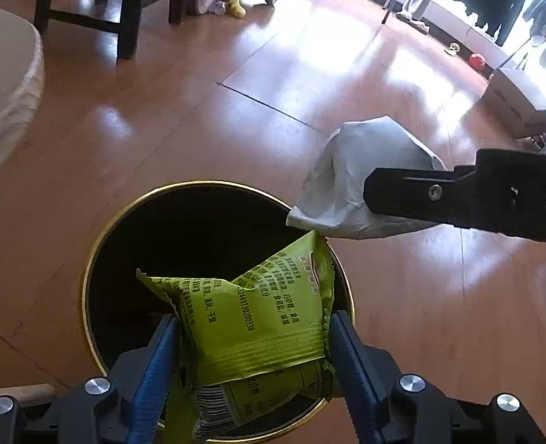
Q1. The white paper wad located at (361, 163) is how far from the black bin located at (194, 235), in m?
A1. 0.28 meters.

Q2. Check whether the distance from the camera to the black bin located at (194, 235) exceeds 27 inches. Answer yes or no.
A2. No.

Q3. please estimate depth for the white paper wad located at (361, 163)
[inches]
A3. 6 inches.

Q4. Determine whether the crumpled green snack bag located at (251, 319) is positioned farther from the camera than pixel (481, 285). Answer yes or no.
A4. No.

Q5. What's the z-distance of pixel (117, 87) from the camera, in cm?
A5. 75 centimeters.

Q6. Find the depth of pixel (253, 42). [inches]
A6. 43 inches.

